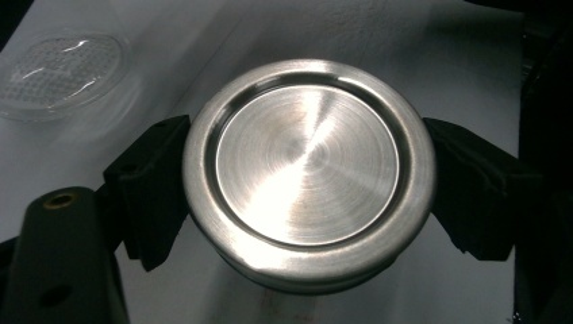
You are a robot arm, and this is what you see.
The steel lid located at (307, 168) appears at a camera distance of 83 millimeters.
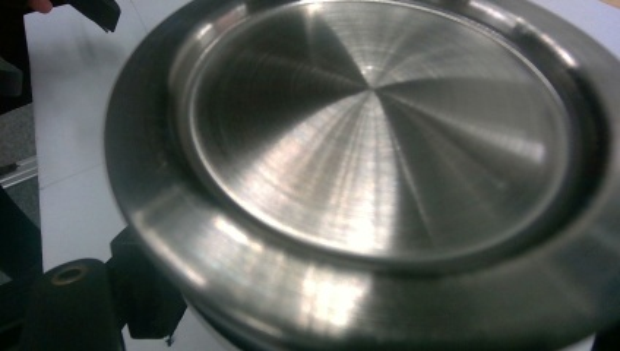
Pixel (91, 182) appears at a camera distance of 213 millimeters.
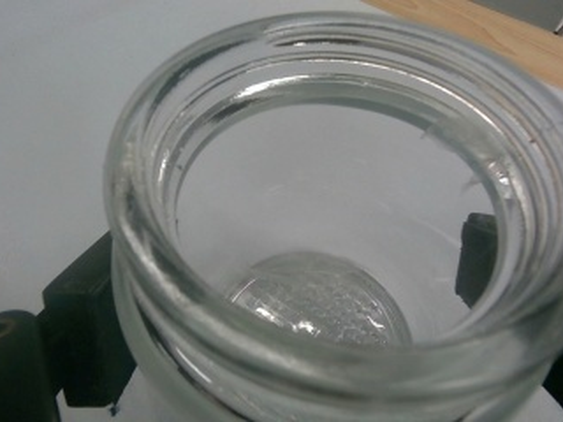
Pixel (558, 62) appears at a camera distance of 235 millimeters.
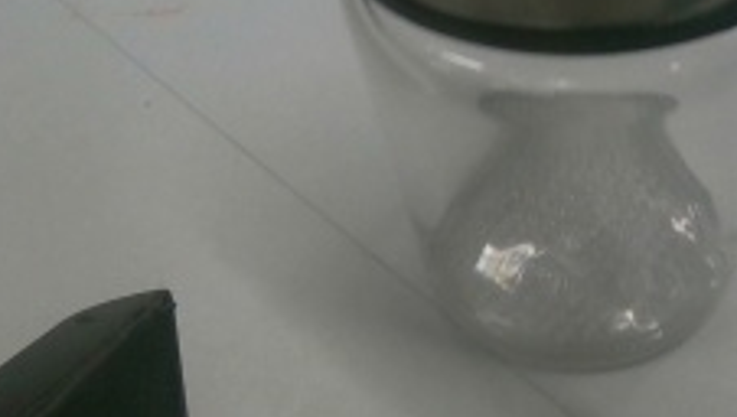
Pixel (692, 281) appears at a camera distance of 155 millimeters.
